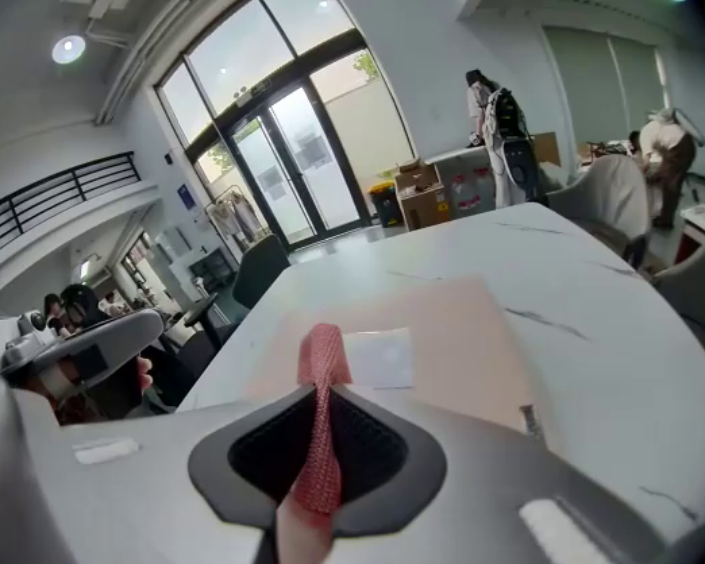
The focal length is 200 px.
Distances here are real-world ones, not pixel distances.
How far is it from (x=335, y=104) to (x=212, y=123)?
1932 mm

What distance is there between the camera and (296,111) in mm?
2254

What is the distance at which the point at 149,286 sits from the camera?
3.858 m

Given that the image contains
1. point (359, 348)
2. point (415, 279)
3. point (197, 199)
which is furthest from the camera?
point (197, 199)

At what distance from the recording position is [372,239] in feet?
8.466

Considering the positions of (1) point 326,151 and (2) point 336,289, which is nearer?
(2) point 336,289

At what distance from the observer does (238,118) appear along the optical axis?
2.243 meters

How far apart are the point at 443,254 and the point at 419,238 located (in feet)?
0.329

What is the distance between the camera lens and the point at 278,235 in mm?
3255

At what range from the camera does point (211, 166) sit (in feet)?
8.921

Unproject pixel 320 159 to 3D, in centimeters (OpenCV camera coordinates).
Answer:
(-41.0, -171.5, 261.1)

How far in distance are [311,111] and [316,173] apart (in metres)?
0.863

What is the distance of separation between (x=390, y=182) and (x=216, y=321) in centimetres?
271.9

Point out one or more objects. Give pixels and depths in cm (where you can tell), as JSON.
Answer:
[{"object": "cloth", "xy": [326, 352]}, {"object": "board", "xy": [453, 344], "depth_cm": 20.1}]

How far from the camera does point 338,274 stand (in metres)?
0.447

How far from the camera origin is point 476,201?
1887 mm

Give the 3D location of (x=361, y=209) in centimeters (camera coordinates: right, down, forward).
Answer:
(13.8, -104.4, 289.6)

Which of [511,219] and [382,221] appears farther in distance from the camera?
[382,221]
